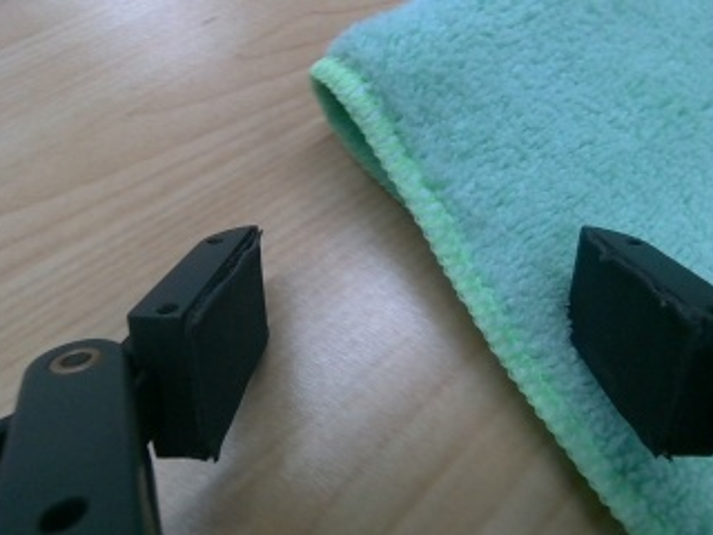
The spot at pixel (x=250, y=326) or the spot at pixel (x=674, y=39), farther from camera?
spot at pixel (x=674, y=39)

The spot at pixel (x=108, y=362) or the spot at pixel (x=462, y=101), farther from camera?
spot at pixel (x=462, y=101)

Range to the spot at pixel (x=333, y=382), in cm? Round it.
10

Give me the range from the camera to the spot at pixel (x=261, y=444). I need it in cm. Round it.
10

